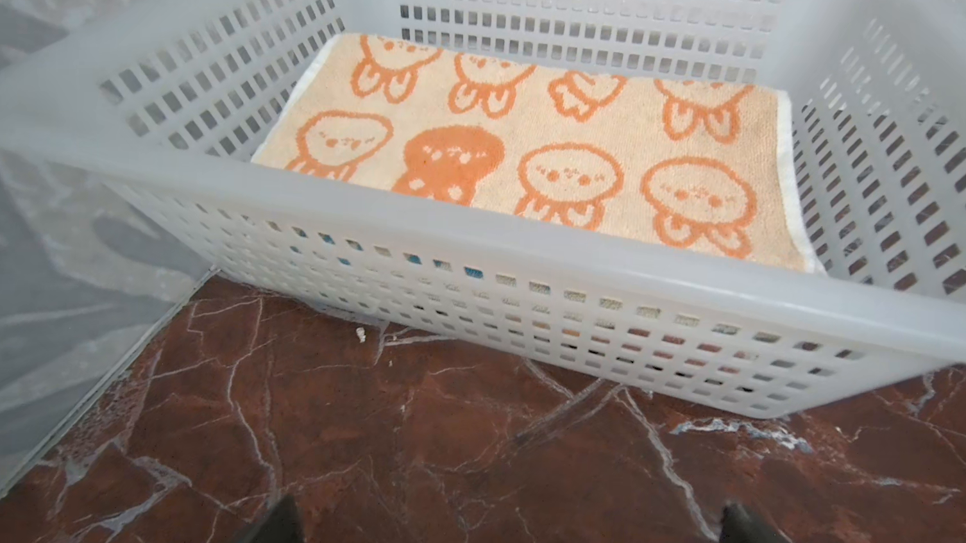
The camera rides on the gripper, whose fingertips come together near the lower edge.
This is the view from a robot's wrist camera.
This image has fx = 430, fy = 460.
What's the lateral misalignment of the white basket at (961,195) relative to the jaws in cm? Round it.
Answer: 15 right
If we only count the gripper's forward direction, how far is the white basket from the fingertips in cm? Round it.
Answer: 7
